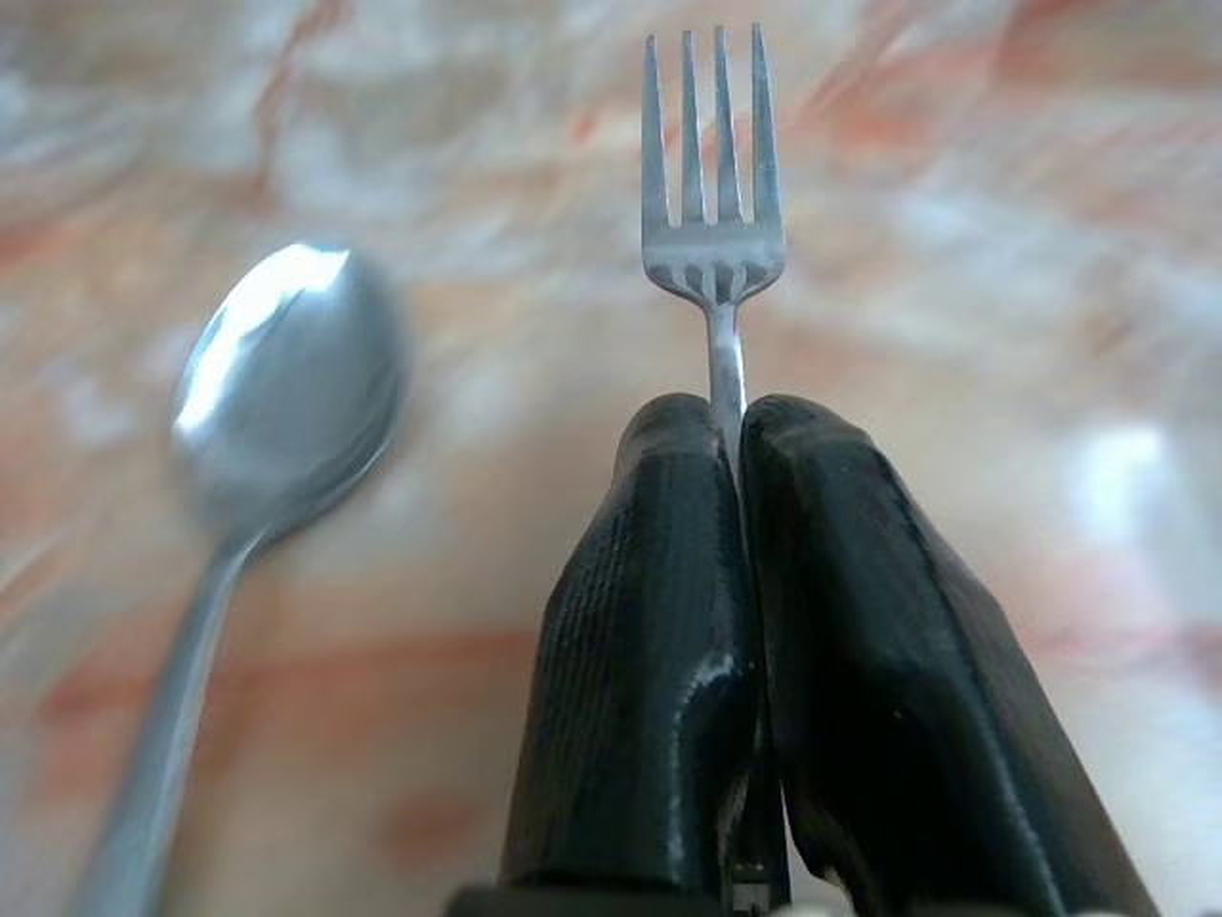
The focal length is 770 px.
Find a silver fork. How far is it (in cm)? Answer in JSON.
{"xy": [715, 266], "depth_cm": 12.0}
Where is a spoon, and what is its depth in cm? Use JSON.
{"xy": [287, 323], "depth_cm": 16.6}
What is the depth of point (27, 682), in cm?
11.7
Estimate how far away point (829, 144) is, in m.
0.226
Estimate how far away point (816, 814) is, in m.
0.061
